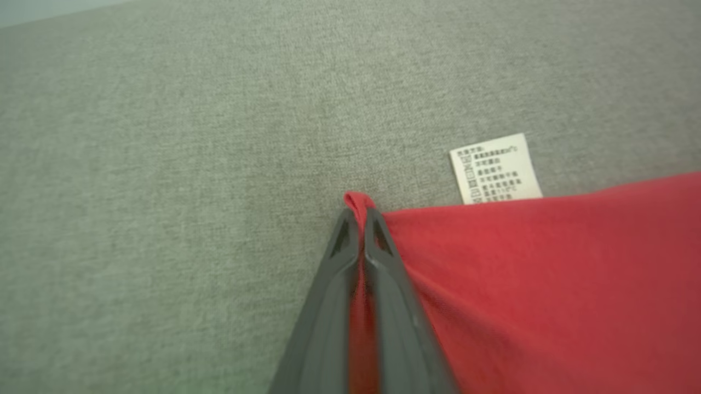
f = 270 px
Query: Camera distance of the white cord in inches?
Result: Not in the image.
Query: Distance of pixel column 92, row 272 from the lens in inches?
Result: 3.2 in.
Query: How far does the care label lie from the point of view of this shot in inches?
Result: 3.8 in.
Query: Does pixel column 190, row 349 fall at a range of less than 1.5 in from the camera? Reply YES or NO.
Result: NO.
